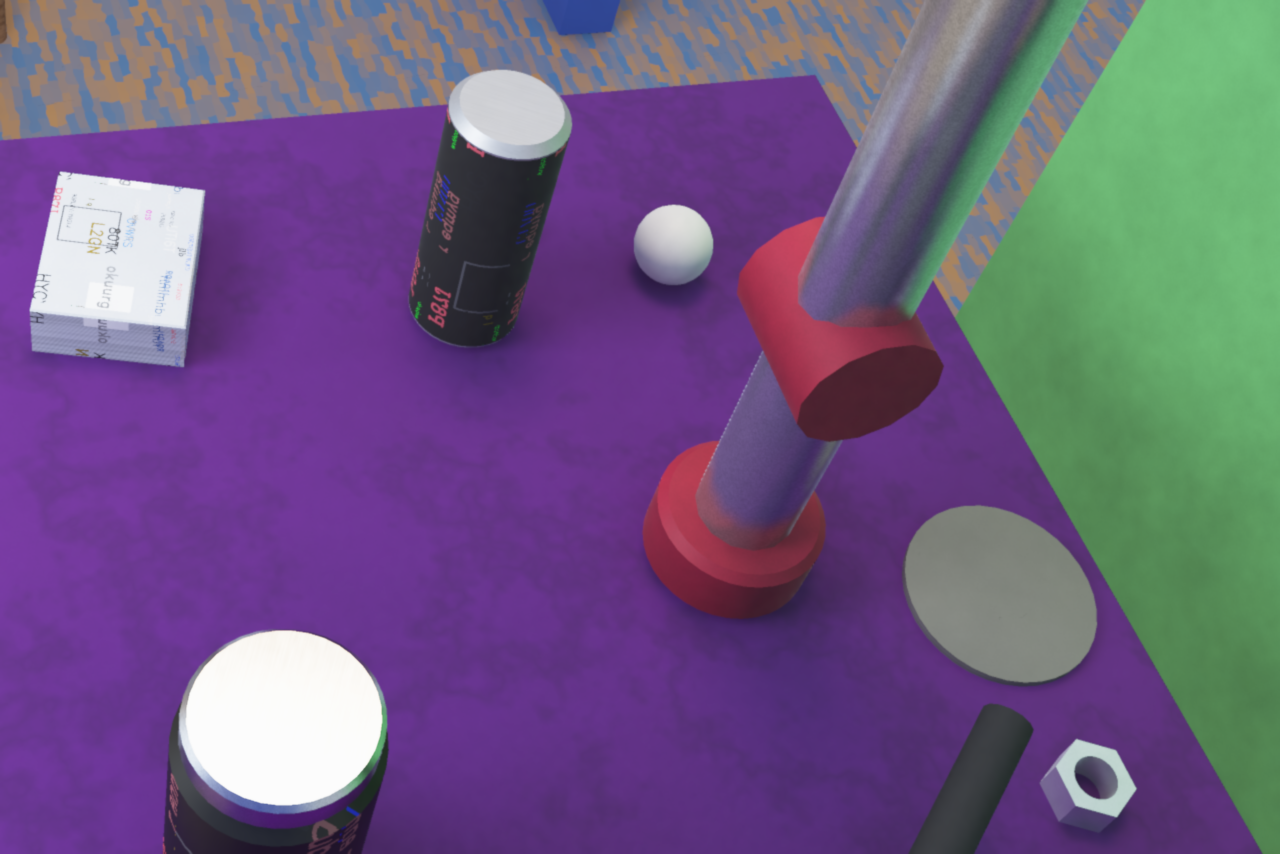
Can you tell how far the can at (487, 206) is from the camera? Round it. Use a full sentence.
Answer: By my estimate, the can at (487, 206) is 73 cm from the camera.
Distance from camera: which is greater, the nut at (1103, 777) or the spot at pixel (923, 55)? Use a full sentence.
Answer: Between the nut at (1103, 777) and the spot at pixel (923, 55), the object deeper in the scene is the nut at (1103, 777).
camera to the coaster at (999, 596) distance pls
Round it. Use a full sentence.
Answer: In camera coordinates, the coaster at (999, 596) has a depth of 79 cm.
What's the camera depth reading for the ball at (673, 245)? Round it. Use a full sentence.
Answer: The camera sees the ball at (673, 245) at a depth of 83 cm.
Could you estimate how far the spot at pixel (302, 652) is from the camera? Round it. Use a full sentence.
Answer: By my estimate, the spot at pixel (302, 652) is 53 cm from the camera.
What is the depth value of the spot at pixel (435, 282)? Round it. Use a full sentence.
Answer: The spot at pixel (435, 282) has a depth from the camera of 78 cm.
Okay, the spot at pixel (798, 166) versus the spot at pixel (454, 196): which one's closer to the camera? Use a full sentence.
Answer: In the comparison between the spot at pixel (798, 166) and the spot at pixel (454, 196), the closer to the camera is the spot at pixel (454, 196).
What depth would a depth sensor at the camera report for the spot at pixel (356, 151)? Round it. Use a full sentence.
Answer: The distance from the camera to the spot at pixel (356, 151) is 87 cm.
